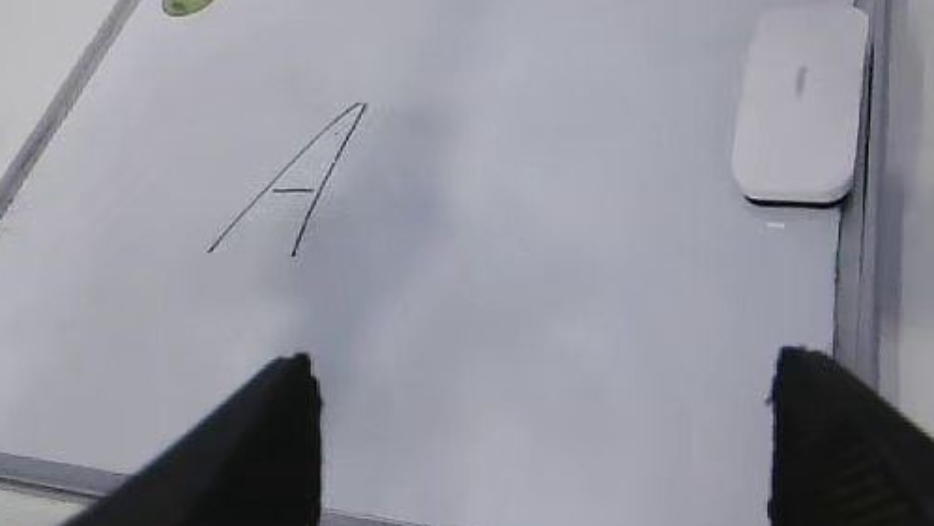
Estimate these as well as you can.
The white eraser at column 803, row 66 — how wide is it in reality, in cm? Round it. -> 6
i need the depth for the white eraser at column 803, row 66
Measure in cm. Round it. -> 50
